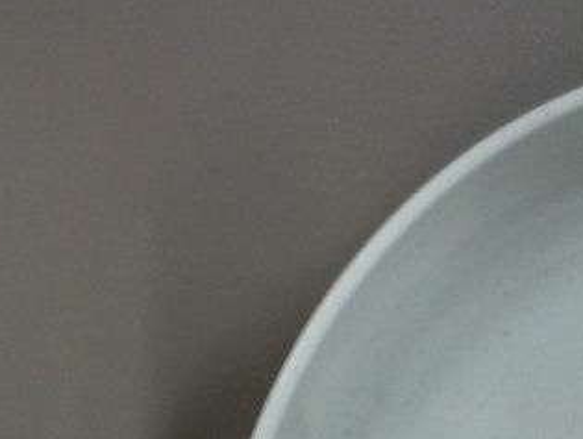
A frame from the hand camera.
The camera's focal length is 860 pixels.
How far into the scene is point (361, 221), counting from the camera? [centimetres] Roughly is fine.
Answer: 16 centimetres
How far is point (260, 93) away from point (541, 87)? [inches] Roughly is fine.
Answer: 2 inches
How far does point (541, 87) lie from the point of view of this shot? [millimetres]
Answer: 172 millimetres
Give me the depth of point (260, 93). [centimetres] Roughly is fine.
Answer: 16 centimetres
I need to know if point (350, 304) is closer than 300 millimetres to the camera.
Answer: yes
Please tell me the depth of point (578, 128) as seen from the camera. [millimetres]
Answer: 160 millimetres
